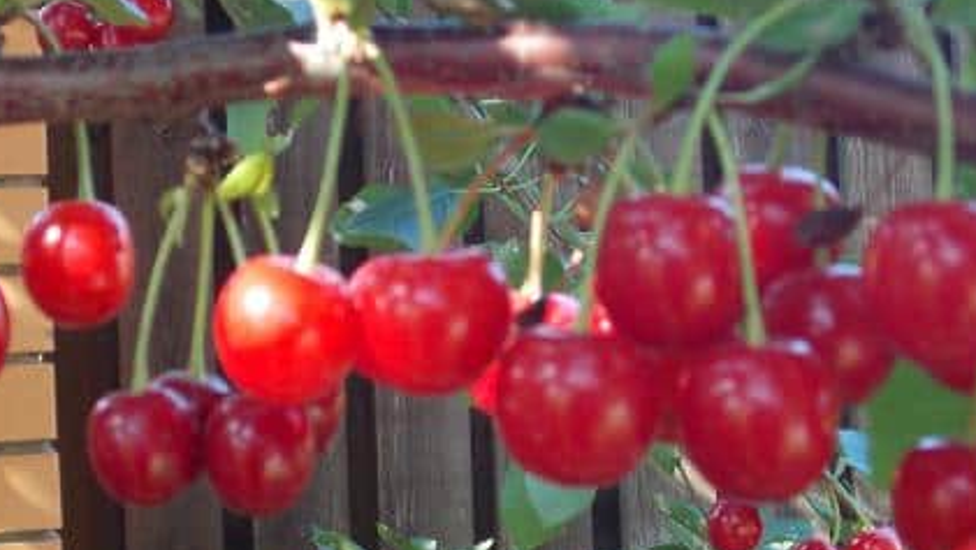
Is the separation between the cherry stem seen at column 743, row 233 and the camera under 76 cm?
yes

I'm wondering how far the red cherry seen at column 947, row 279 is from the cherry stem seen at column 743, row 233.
2.7 cm

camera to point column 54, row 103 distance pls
37.8 cm

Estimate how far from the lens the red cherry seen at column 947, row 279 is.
33.0 cm

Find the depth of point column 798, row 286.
36.8 cm

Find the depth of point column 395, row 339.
36.2 cm

